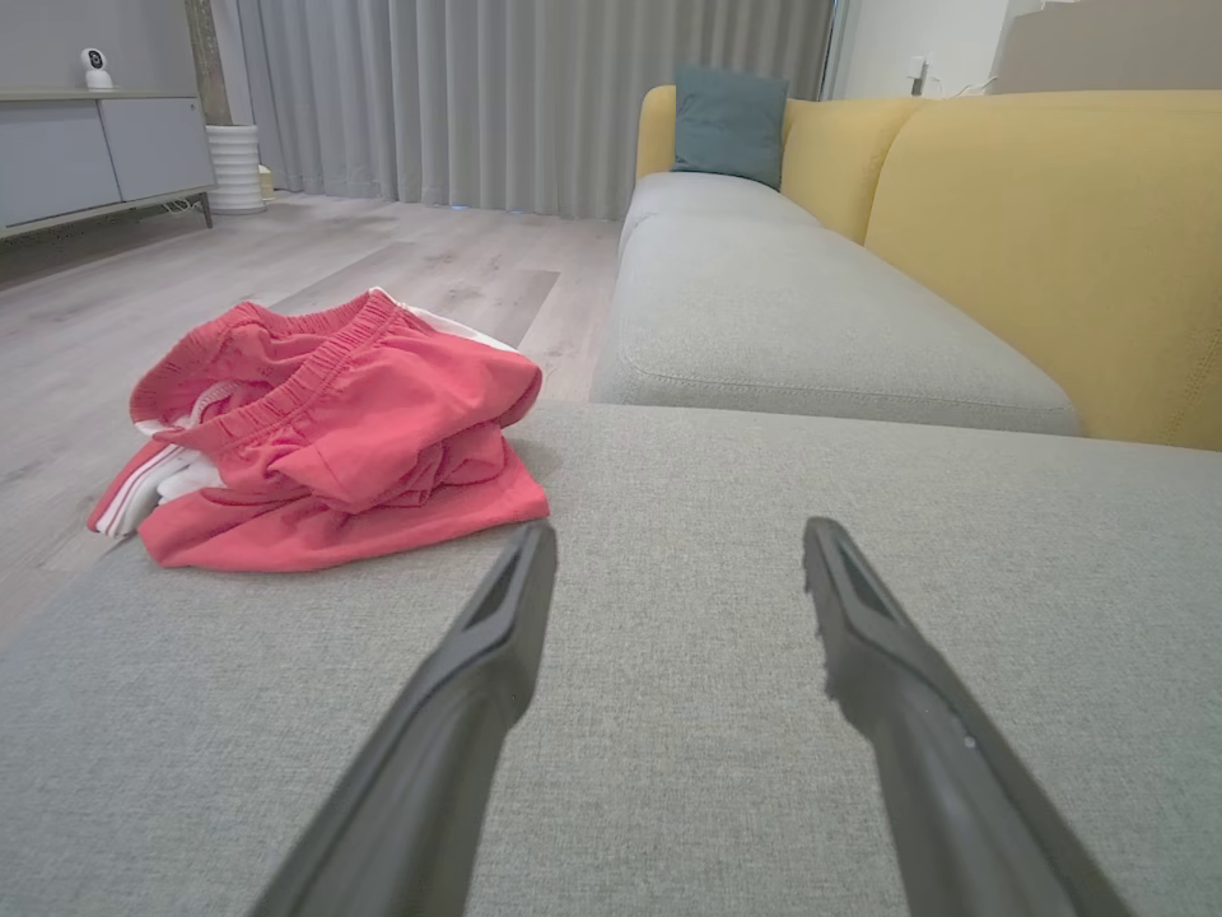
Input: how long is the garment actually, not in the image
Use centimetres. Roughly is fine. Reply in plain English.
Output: 22 cm end to end.
